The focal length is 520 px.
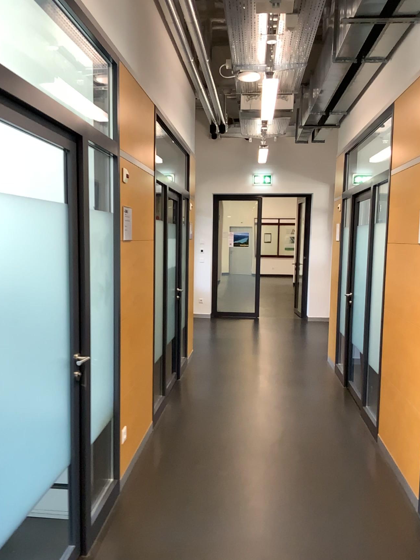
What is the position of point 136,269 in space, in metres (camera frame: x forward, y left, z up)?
(3.65, 0.52, 0.07)

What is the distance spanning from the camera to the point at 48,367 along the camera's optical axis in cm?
221

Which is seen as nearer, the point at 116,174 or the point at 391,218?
the point at 116,174

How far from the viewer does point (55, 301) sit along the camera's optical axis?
7.54 ft

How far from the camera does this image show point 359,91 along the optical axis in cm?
483

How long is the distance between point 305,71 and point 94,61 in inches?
105

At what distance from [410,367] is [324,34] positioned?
103 inches

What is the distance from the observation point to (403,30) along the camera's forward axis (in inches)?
139

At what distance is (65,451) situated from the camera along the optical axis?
8.02 feet

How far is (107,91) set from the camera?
2921mm

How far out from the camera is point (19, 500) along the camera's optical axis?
2007 millimetres

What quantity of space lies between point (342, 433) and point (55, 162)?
3015 millimetres

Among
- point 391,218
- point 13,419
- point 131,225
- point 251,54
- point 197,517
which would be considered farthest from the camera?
point 251,54

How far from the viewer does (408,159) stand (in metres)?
3.52

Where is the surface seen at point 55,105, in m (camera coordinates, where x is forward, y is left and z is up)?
(1.97, 0.59, 0.66)

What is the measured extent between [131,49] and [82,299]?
5.93 ft

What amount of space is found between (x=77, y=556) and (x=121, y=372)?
4.01ft

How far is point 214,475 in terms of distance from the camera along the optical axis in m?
3.45

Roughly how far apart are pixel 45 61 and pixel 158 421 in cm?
290

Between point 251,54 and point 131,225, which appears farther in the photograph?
point 251,54

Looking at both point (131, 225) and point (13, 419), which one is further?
point (131, 225)

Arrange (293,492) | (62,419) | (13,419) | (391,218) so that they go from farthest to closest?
(391,218) → (293,492) → (62,419) → (13,419)

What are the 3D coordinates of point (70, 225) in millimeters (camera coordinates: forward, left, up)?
(2412, 652, 253)
